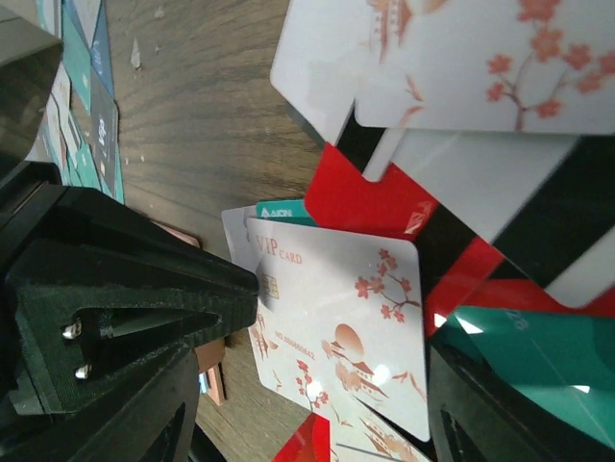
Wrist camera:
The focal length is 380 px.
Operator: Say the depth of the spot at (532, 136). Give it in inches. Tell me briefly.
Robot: Seen from the camera, the spot at (532, 136) lies at a depth of 2.5 in.
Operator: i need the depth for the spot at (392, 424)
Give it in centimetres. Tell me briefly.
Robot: The spot at (392, 424) appears at a camera distance of 11.1 cm.
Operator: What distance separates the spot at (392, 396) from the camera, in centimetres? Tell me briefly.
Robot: The z-distance from the camera to the spot at (392, 396) is 10.6 cm.
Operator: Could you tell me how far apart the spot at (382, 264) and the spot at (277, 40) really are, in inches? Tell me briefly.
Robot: Going straight from the spot at (382, 264) to the spot at (277, 40) covers 3.0 in.
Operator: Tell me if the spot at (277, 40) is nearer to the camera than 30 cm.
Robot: yes
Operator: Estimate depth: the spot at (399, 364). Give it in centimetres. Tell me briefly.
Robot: In this image, the depth of the spot at (399, 364) is roughly 10.1 cm.
